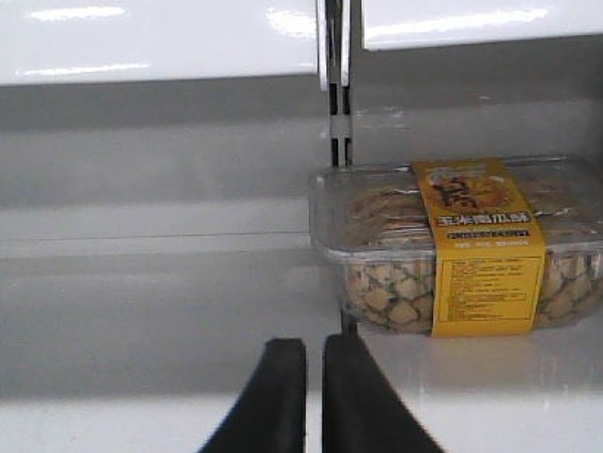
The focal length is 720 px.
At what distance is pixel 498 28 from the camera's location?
0.731 feet

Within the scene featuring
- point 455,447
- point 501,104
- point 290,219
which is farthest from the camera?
point 290,219

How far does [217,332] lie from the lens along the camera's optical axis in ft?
1.890

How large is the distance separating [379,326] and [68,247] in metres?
0.316

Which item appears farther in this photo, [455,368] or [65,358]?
[65,358]

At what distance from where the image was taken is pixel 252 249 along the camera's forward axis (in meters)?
0.681

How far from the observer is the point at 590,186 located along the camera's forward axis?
0.564 metres

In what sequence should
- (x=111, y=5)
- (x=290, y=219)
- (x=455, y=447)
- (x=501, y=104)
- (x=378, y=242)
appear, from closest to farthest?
(x=111, y=5), (x=455, y=447), (x=378, y=242), (x=501, y=104), (x=290, y=219)

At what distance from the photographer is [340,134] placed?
24.71 inches

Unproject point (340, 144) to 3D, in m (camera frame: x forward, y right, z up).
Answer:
(0.633, 0.034, 0.072)

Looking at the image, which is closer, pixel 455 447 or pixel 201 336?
pixel 455 447

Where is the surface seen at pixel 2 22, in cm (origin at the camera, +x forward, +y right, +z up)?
(24.3, -9.9, 6.8)

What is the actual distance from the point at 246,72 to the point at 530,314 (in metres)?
0.355

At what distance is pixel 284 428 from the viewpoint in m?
0.087

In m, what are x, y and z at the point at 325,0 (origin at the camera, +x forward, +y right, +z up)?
(0.236, 0.008, 0.074)

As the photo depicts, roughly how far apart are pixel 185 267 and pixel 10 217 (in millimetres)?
170

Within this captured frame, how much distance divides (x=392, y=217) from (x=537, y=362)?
144mm

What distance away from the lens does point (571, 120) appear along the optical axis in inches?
24.02

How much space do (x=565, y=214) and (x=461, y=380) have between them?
0.141 meters

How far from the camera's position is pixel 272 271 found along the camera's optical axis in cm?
64.8

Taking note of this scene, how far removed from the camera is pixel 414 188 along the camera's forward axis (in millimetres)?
574

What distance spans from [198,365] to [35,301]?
7.22 inches

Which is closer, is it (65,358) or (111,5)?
(111,5)
